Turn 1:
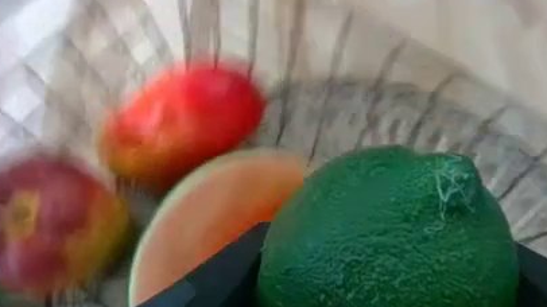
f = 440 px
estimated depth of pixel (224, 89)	26 cm
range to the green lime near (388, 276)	6 cm
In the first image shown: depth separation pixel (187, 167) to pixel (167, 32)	13 cm
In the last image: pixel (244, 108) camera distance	26 cm
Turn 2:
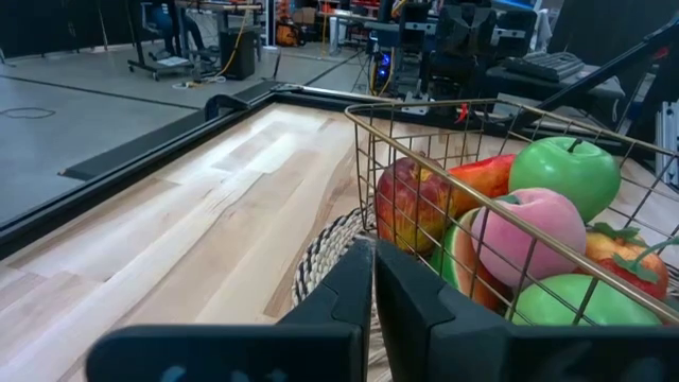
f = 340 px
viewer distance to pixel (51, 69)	294 cm
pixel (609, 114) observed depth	95 cm
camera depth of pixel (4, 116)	214 cm
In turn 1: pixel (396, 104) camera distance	34 cm
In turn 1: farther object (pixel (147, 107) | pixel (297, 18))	pixel (297, 18)
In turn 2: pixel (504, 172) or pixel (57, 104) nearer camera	pixel (504, 172)
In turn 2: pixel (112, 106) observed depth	239 cm
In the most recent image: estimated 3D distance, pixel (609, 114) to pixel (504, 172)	90 cm
